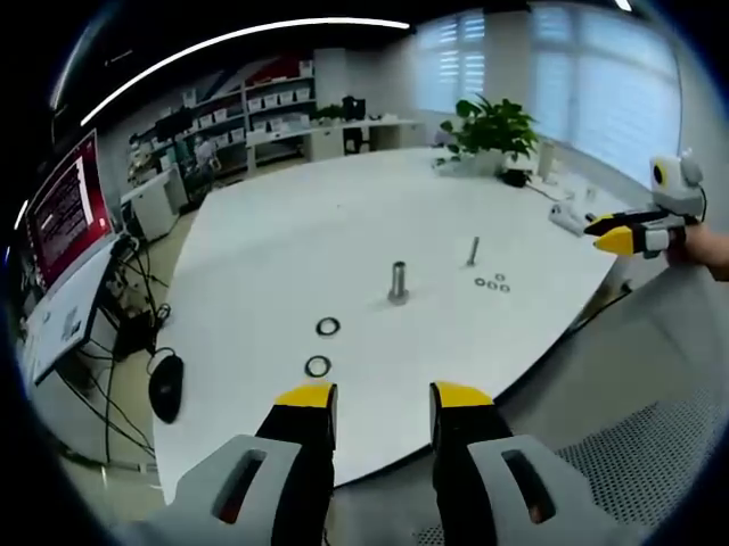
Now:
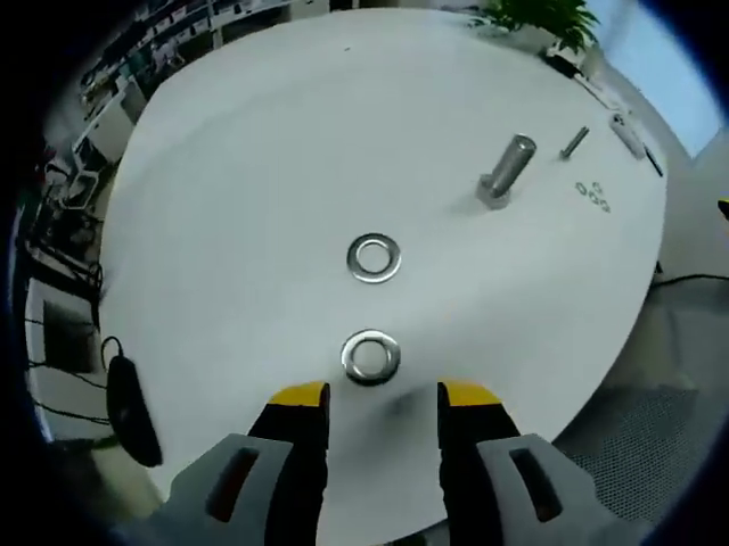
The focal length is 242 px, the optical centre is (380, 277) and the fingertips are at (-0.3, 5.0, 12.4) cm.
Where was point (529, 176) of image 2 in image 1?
[431, 284]
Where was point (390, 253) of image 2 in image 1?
[336, 326]
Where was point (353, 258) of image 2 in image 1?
[318, 328]
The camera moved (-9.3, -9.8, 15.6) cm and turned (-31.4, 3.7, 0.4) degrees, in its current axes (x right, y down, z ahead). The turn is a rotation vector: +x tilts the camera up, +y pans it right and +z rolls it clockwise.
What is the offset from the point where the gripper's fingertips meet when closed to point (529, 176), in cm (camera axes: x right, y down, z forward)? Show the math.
Same point in image 1: (431, 284)
Lens distortion: too large to triangulate
Depth: about 20.0 cm
Right of the camera: about 15.4 cm
Down from the camera: about -10.5 cm
Offset = (right, down, depth) - fingertips = (15.4, -10.5, 20.0) - (-0.3, 5.0, 12.4) = (15.7, -15.5, 7.6) cm
Between the fingers? no
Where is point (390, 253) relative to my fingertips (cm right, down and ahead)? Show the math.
Same point in image 1: (336, 326)
Lens distortion: small
Corrected for the turn = (336, 326) rotated by (31.4, -3.7, -0.4) degrees = (317, 189)
Disparity in x = 317 - 390 = -73 px
Pixels from centre = 317 - 380 = -63 px
Depth = (focal length * move right - pixels from centre * move ahead) / disparity = (242 * (-9.3) - (-63) * 15.6) / (-73) = (-2250.6 - (-982.8)) / (-73) = -1267.8 / (-73) = 17.4 cm
Right of the camera = (x - centre x) * depth / focal length = (390 - 380) * 17.4 / 242 = 0.7 cm
Down from the camera = (y - centre y) * depth / focal length = (253 - 277) * 17.4 / 242 = -1.7 cm
Offset = (right, down, depth) - fingertips = (0.7, -1.7, 17.4) - (-0.3, 5.0, 12.4) = (1.0, -6.7, 5.0) cm
Between the fingers? no
